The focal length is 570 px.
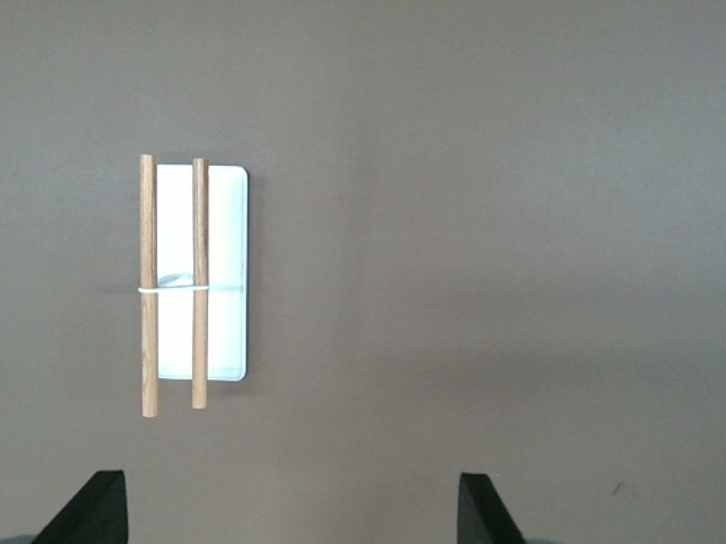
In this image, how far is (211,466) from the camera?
64.9 centimetres

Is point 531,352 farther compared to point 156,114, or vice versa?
point 531,352

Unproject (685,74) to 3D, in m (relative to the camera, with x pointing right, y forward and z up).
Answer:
(0.357, 0.653, 0.218)

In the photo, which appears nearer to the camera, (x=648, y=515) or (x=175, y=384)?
(x=175, y=384)

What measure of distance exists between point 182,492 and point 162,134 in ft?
1.368

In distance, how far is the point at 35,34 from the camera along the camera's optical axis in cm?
60.3

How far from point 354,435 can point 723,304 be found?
17.94 inches

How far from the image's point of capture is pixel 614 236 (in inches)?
26.02

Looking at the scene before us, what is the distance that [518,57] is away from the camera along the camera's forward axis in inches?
25.19

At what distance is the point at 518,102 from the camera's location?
2.111 feet

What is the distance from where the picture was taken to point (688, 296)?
2.205 feet

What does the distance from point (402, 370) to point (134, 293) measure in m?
0.321

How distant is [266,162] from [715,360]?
1.866ft

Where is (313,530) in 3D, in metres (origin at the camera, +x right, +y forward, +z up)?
(-0.060, 0.662, -0.311)

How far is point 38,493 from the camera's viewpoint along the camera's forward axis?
0.637m

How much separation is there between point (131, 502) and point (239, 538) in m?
0.136

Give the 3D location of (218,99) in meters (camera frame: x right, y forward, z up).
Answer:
(-0.160, 0.621, 0.190)

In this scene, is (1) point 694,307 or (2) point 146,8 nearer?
(2) point 146,8

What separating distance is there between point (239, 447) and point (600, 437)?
16.84 inches

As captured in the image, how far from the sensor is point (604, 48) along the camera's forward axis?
645 millimetres

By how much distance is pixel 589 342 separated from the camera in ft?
2.192
